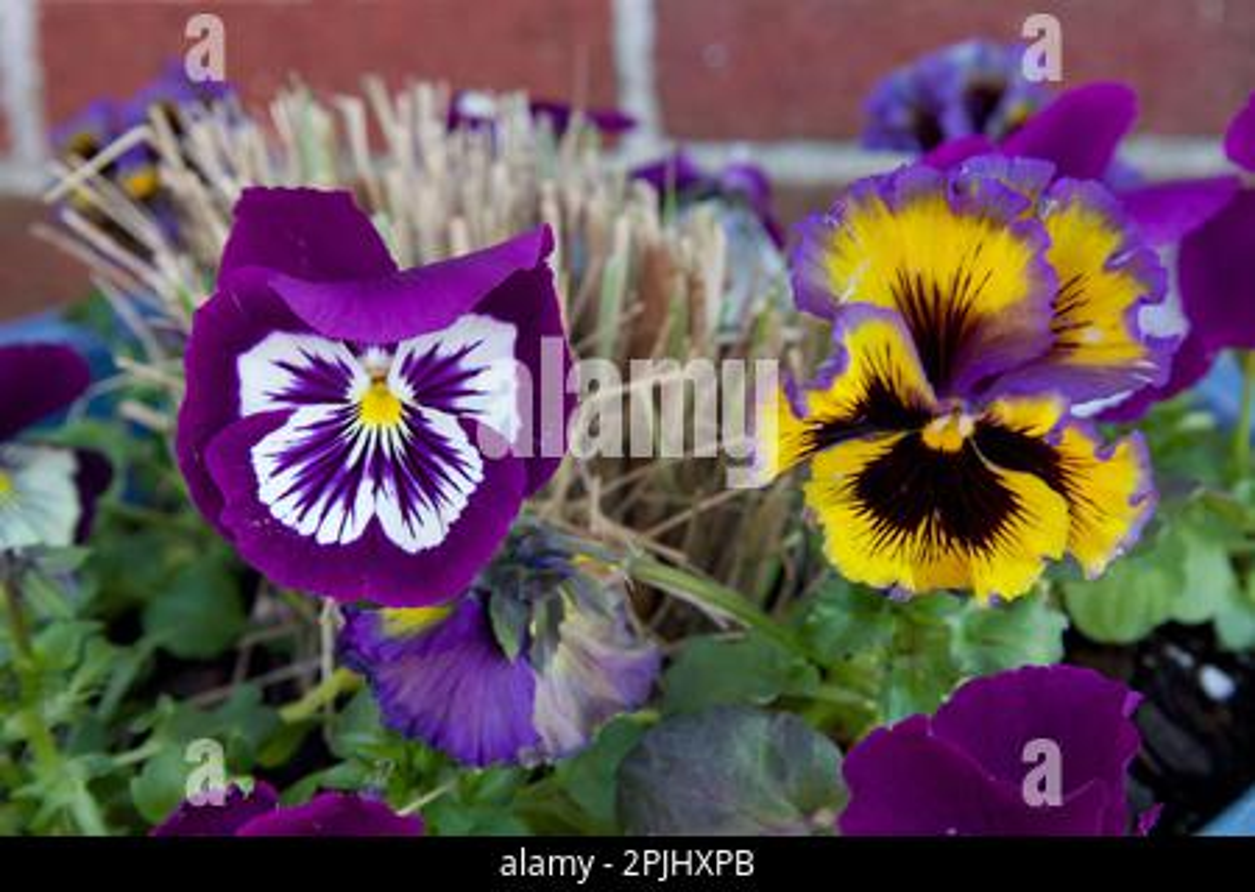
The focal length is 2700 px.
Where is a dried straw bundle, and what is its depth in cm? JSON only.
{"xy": [453, 213], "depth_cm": 56.2}
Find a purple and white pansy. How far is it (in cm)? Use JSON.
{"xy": [369, 400], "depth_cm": 41.1}
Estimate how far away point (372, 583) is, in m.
0.399
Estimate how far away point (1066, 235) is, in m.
0.397
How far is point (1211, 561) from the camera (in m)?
0.518
